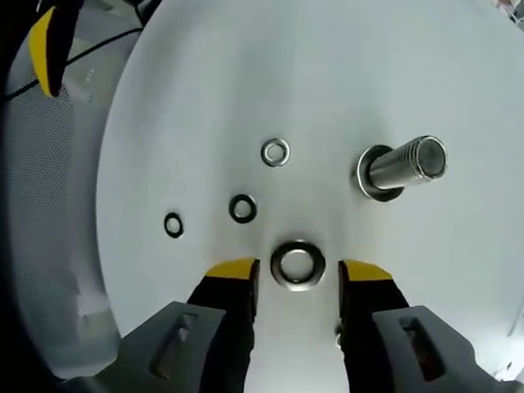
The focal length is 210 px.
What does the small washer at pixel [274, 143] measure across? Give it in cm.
approx. 1.9 cm
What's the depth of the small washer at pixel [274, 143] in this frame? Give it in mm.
approx. 135 mm
